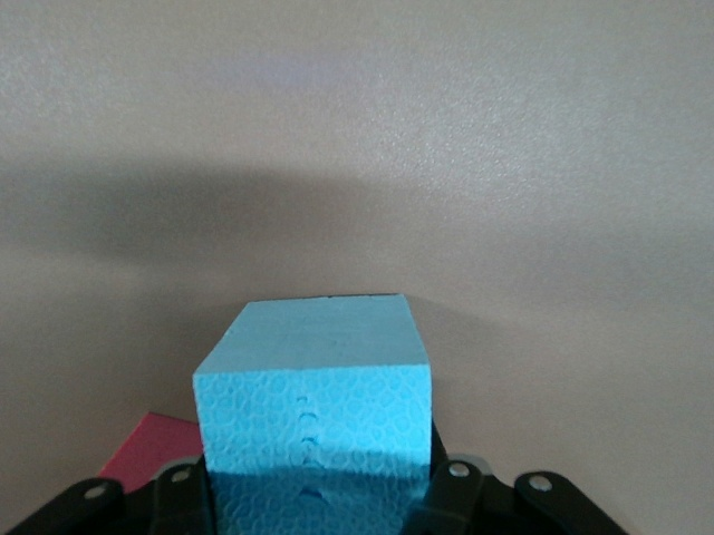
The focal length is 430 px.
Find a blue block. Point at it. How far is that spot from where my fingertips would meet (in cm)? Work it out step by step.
Where the fingertips would meet: pixel (331, 426), depth ≈ 16.4 cm
Blue block: pixel (314, 387), depth ≈ 10.8 cm
Ahead = object depth - fingertip depth = 10.8 - 16.4 = -5.6 cm
Right of the fingertips ≈ -0.1 cm
Down from the fingertips ≈ -3.0 cm
Total distance = √(ahead² + right² + down²) = √((-5.6)² + (-0.1)² + (-3.0)²) = 6.4 cm
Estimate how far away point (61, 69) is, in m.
0.14
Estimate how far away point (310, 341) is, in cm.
12.4
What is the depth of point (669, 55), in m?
0.15
